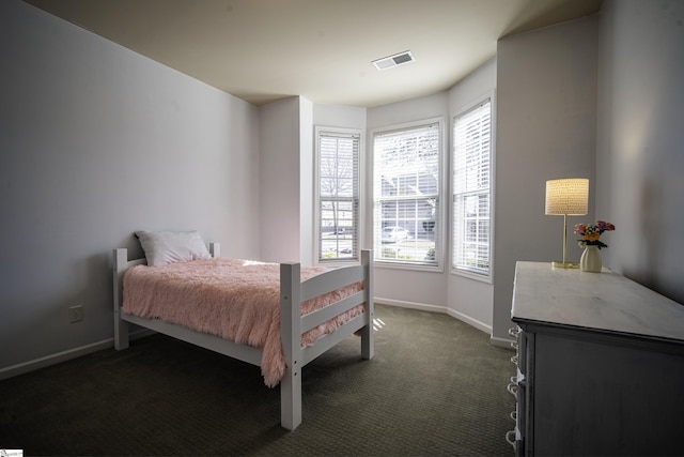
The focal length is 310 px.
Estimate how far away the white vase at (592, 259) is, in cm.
170.1
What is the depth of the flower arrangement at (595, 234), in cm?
172.6
